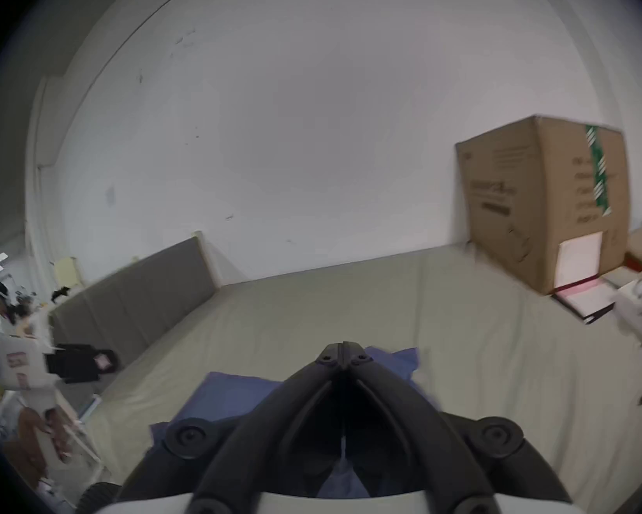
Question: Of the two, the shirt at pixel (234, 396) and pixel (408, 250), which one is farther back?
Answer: Pixel (408, 250) is deeper.

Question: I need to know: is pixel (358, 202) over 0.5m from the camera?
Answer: yes

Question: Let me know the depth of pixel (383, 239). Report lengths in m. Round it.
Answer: I'd estimate 1.07m.

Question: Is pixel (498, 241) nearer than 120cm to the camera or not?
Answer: yes

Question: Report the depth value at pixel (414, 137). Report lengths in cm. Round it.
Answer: Estimated at 88cm.

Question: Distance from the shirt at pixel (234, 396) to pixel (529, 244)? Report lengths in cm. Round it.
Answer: Close to 89cm.

